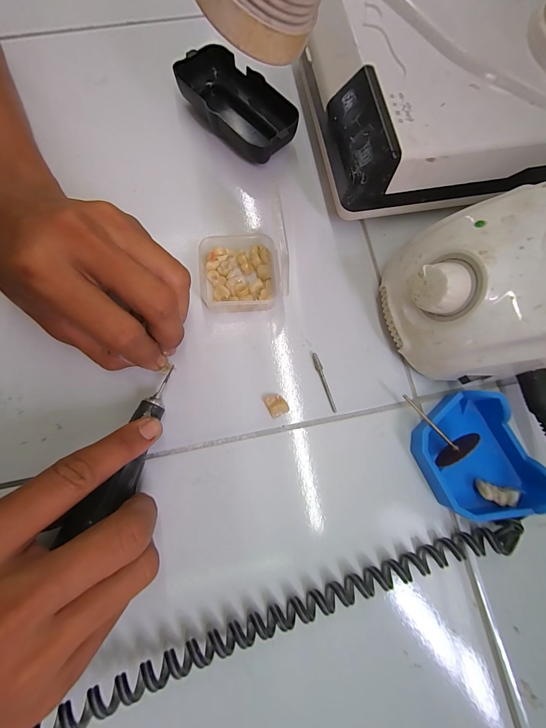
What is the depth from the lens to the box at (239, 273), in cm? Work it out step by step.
Edges: (199, 272), (279, 272)
Actual size across the view ~ 6.0 cm
Size in pixels = 279 - 199 = 80 px
Focal length ~ 300 px
Distance = focal length * actual size / size in pixels = 300 * 6.0 / 80 = 22.5 cm
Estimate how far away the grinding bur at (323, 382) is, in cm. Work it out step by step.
Edges: (312, 352), (335, 413)
Actual size across the view ~ 4.7 cm
Size in pixels = sqrt((335 - 312)**2 + (413 - 352)**2) = 65 px
Distance = focal length * actual size / size in pixels = 300 * 4.7 / 65 = 21.7 cm
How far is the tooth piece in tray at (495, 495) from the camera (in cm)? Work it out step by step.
Edges: (475, 486), (520, 498)
Actual size across the view ~ 3.0 cm
Size in pixels = sqrt((520 - 475)**2 + (498 - 486)**2) = 47 px
Distance = focal length * actual size / size in pixels = 300 * 3.0 / 47 = 19.1 cm
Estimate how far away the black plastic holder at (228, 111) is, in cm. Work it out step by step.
Edges: (187, 52), (285, 146)
Actual size across the view ~ 11.5 cm
Size in pixels = sqrt((285 - 187)**2 + (146 - 52)**2) = 136 px
Distance = focal length * actual size / size in pixels = 300 * 11.5 / 136 = 25.4 cm
